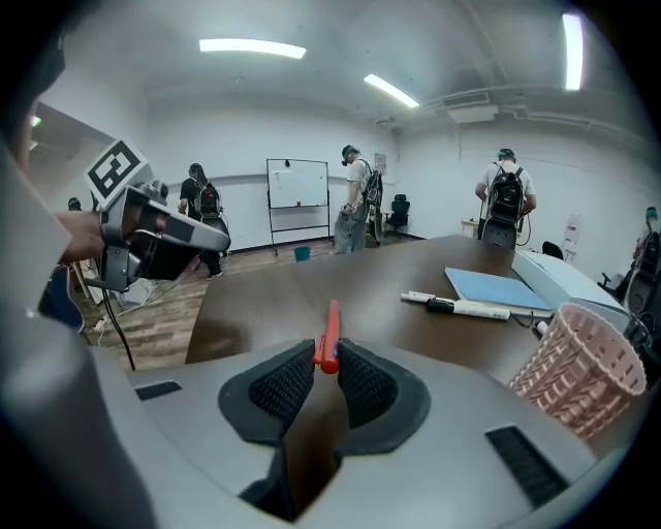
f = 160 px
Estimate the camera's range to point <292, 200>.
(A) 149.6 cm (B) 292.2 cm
B

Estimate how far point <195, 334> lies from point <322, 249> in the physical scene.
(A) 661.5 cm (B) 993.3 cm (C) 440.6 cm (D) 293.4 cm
D

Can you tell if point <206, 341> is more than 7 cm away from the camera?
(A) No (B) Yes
B

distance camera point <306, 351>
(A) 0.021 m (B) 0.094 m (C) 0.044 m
B

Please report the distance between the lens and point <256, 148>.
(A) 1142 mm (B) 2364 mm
B

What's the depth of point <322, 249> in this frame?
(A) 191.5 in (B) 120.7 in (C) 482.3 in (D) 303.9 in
B

